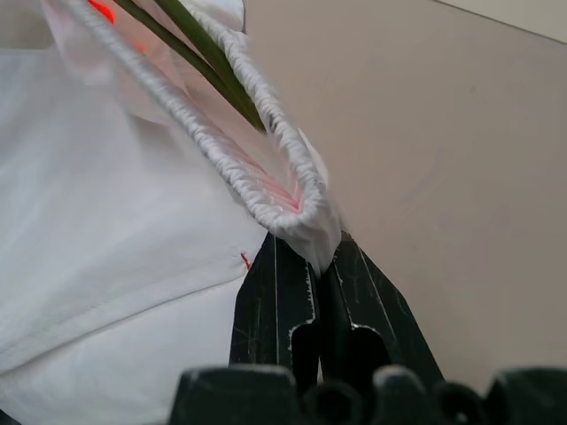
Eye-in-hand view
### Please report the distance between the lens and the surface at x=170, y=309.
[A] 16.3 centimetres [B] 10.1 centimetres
A

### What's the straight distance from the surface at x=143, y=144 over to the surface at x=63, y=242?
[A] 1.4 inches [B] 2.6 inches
B

